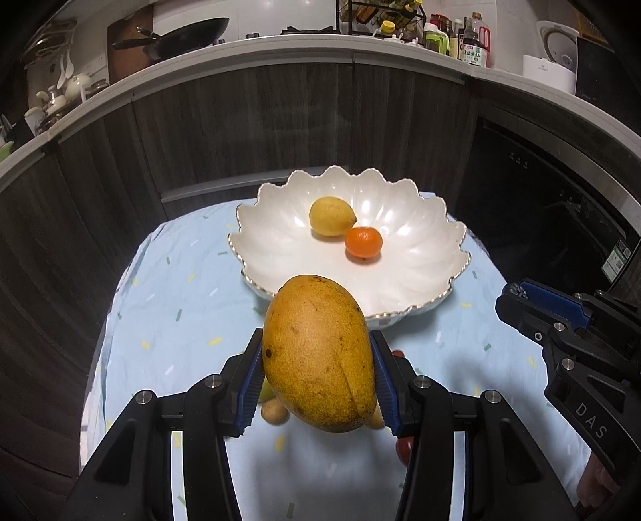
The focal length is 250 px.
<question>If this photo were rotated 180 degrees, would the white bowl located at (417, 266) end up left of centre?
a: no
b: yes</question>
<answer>b: yes</answer>
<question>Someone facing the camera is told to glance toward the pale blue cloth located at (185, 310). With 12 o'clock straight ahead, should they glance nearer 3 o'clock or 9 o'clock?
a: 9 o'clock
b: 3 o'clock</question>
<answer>b: 3 o'clock</answer>
